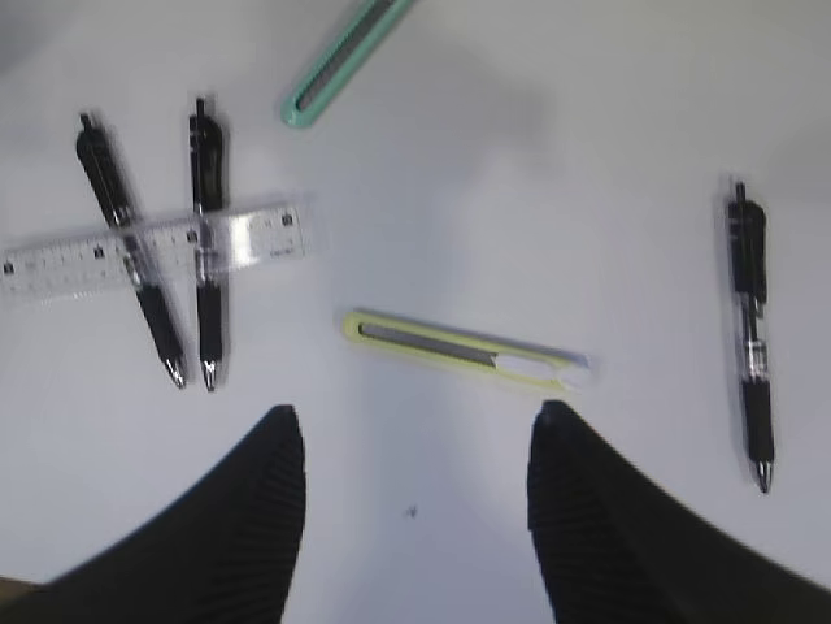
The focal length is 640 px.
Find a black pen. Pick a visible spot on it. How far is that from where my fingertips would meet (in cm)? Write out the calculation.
Where the fingertips would meet: at (411, 422), depth: about 12.1 cm
Black pen: at (745, 215), depth: about 30.2 cm
Forward = object depth - fingertip depth = 30.2 - 12.1 = 18.1 cm
Right of the fingertips: about 15.5 cm
Down from the fingertips: about -6.0 cm
Total distance = sqrt(forward^2 + right^2 + down^2) = sqrt(18.1^2 + 15.5^2 + (-6.0)^2) = 24.6 cm
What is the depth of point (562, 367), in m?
0.312
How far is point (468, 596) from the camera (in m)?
0.335
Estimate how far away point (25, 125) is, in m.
0.342
